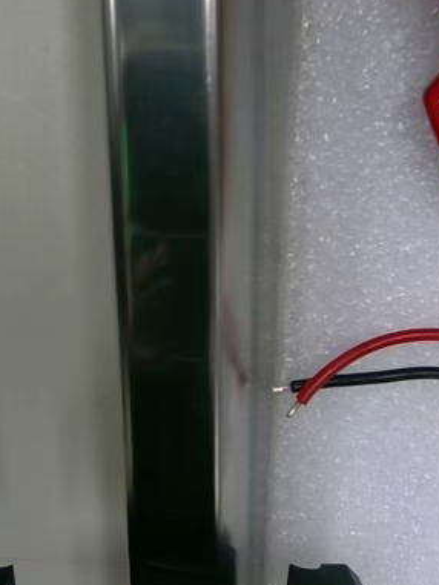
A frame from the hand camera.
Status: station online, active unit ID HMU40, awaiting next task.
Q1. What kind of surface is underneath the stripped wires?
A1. A white, speckled foam-like surface

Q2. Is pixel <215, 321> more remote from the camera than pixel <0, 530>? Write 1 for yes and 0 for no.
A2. 0

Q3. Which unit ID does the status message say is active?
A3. The active unit ID is HMU40.

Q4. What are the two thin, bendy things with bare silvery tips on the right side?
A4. They are two insulated electrical wires, one red and one black, with stripped ends.

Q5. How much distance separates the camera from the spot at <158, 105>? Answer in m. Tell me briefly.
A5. Maybe 0.063m.

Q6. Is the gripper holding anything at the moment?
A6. No, the gripper doesn't appear to be holding or touching anything.

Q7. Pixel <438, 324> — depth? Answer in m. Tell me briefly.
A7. Its depth is about 0.097m.

